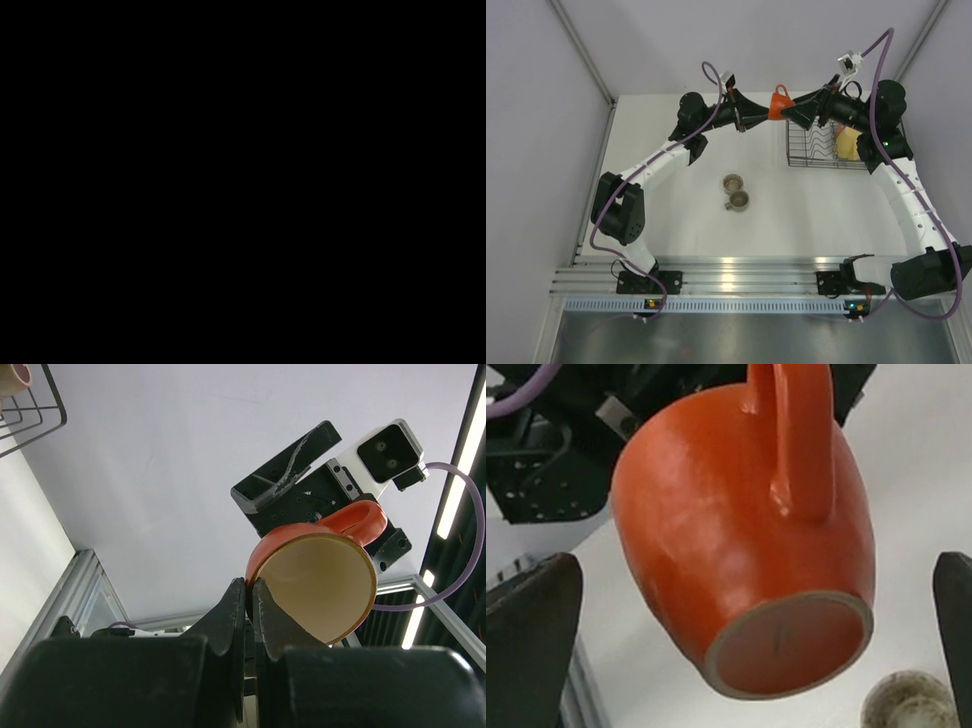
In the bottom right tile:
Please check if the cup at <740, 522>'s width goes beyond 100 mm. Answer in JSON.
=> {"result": false}
